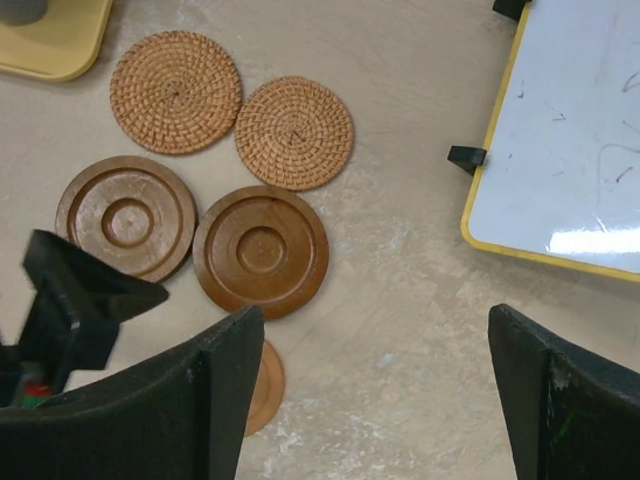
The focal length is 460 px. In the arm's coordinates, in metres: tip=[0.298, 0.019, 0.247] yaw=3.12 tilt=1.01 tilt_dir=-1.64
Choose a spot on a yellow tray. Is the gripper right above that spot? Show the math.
Yellow tray: at (53, 48)
Where the gripper would land: (361, 314)
Error right in the image ≈ -0.258 m
Error up in the image ≈ 0.223 m
Image right, in the arm's axes = (cos(yaw), sin(yaw)) = (cos(3.12), sin(3.12)) = (-1.000, 0.022)
Image up, in the arm's axes = (-sin(yaw), cos(yaw)) = (-0.022, -1.000)
Move = error right × image right + error up × image up = -0.258 × (-1.000, 0.022) + 0.223 × (-0.022, -1.000) = (0.253, -0.229) m
Goal = tip + move = (0.298, 0.019) + (0.253, -0.229) = (0.551, -0.210) m
Length of the move = √(0.253² + (-0.229)²) = 0.341 m
Lined up (within 0.02 m)? 0.341 ≥ 0.02, so no
